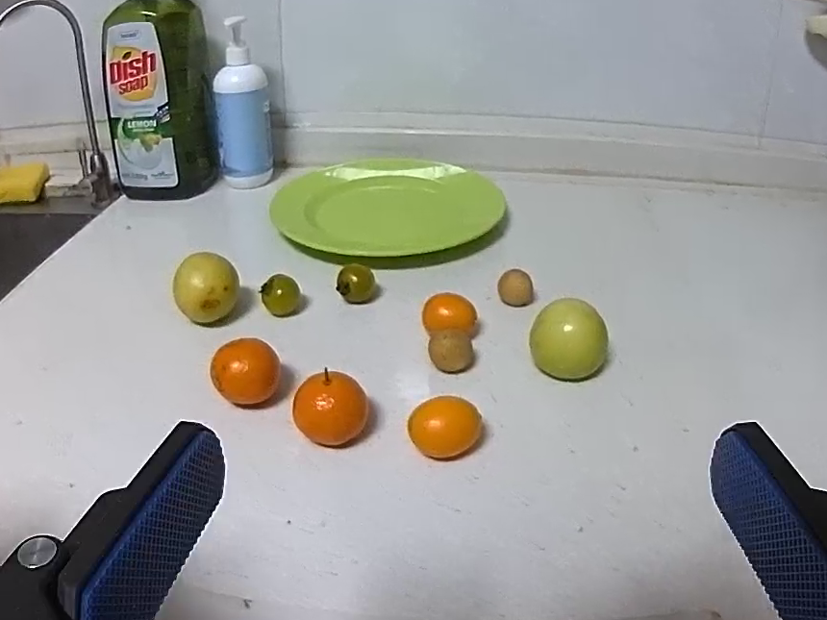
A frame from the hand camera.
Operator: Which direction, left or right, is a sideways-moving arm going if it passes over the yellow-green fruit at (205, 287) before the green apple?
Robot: right
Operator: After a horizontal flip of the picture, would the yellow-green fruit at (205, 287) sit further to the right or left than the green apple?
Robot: right
